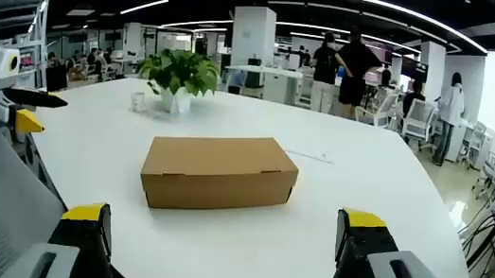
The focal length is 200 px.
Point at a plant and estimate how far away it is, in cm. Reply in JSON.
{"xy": [174, 69], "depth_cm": 81.1}
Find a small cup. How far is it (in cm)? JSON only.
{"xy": [139, 95], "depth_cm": 89.8}
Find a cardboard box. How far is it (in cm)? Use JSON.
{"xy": [189, 173], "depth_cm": 33.6}
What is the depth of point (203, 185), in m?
0.34
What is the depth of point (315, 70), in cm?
269.9
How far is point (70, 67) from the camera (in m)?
4.77
